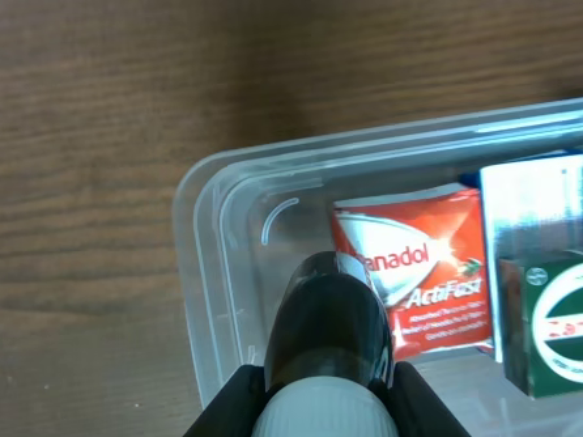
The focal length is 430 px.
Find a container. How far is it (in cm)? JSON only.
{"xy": [256, 191], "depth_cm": 23.5}
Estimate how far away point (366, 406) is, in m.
0.07
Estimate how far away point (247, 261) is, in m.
0.24
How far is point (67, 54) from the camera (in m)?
0.23
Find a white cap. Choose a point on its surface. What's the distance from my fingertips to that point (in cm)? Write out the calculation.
Where the fingertips would meet: at (310, 386), depth ≈ 9.5 cm
White cap: at (324, 429), depth ≈ 6.7 cm
Forward = object depth - fingertip depth = 6.7 - 9.5 = -2.8 cm
Right of the fingertips ≈ 0.3 cm
Down from the fingertips ≈ -0.3 cm
Total distance = √(forward² + right² + down²) = √((-2.8)² + 0.3² + (-0.3)²) = 2.8 cm
